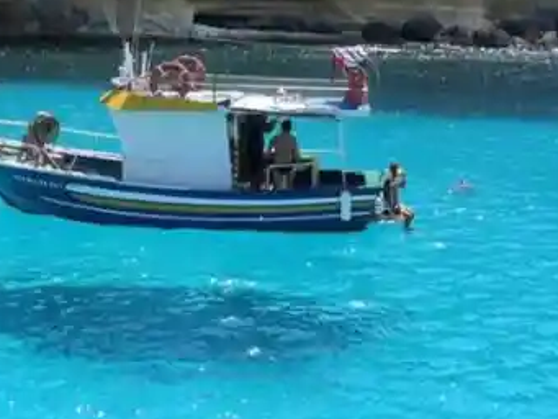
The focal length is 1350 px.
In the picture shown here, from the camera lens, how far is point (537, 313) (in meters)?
18.4

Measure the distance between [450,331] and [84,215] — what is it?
5.67m

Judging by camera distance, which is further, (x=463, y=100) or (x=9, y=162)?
(x=463, y=100)

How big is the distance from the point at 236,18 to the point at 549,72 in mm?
14734

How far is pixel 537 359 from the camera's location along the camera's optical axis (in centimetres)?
1651

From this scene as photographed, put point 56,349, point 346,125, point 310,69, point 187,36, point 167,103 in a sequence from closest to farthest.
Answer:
point 56,349 < point 167,103 < point 346,125 < point 310,69 < point 187,36

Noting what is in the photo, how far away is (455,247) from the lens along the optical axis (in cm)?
2203

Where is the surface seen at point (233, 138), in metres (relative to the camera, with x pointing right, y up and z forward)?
(-0.65, 1.01, 19.15)

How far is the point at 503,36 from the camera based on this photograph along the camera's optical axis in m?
59.0

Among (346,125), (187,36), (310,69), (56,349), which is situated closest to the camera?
(56,349)

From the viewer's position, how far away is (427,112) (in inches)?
1526

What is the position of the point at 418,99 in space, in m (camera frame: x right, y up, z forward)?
(4.24, 3.38, 41.45)

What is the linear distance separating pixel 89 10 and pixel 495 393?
4126 cm

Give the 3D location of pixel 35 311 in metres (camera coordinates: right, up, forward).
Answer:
(-3.13, -1.32, 17.18)

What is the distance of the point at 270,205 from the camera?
19.0 m

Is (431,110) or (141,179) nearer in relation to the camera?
(141,179)

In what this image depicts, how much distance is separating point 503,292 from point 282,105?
4.13 m

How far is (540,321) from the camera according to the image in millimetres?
18046

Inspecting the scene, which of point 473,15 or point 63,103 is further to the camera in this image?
point 473,15

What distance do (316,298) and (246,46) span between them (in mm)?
38195

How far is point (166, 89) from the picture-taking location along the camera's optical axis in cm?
1924

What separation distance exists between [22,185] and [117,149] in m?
11.9

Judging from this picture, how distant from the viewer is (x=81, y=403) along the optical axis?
46.2ft
